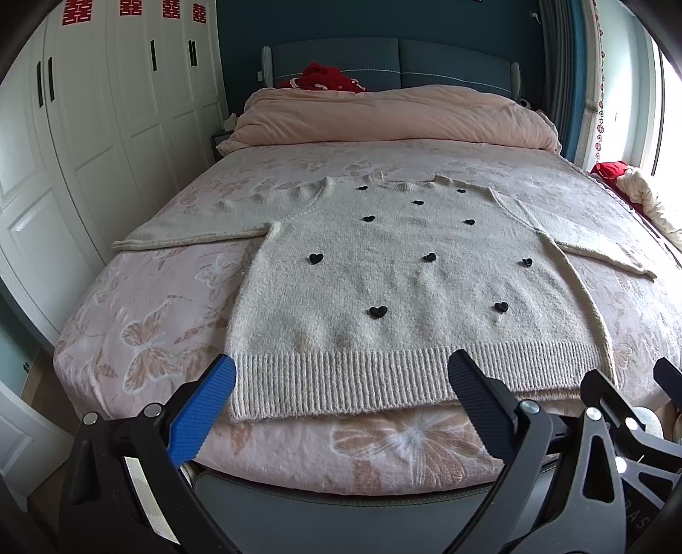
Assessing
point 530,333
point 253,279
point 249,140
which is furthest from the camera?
point 249,140

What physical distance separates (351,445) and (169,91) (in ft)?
5.979

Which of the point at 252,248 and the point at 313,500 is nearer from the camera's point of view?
the point at 313,500

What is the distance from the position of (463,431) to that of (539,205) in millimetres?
601

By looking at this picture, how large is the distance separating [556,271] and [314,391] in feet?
1.326

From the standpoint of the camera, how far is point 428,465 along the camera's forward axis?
0.565ft

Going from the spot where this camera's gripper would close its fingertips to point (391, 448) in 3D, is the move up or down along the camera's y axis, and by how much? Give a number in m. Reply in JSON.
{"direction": "down", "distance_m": 0.106}

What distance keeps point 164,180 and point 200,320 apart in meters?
1.389

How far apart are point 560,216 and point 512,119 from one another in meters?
0.983

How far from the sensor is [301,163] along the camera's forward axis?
2.359 feet

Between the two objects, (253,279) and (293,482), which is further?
(253,279)

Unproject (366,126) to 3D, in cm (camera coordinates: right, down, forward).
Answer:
(10.5, -59.2, 90.2)

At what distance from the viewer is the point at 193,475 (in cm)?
17.9

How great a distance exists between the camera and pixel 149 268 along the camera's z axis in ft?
1.201

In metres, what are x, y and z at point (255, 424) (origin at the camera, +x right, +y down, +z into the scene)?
(-0.076, 0.130, 0.201)

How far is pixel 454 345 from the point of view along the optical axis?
0.801ft

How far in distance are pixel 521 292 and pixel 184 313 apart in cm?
44.5

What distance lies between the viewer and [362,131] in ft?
2.995

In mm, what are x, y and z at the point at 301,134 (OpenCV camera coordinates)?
(-151, -563, 910)

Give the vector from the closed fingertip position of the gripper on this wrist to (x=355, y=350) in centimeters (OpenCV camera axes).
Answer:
(1.5, 3.5, 12.0)

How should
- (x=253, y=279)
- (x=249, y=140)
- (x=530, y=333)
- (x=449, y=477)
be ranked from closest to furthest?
1. (x=449, y=477)
2. (x=530, y=333)
3. (x=253, y=279)
4. (x=249, y=140)

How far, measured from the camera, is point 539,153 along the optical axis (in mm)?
1007

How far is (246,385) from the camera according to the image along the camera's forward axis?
0.733 ft

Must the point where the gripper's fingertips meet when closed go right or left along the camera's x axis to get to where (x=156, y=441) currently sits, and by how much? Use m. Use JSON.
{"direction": "left", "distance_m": 0.052}

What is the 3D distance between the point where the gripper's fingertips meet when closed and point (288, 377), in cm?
12.7

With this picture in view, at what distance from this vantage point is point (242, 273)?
0.350 metres
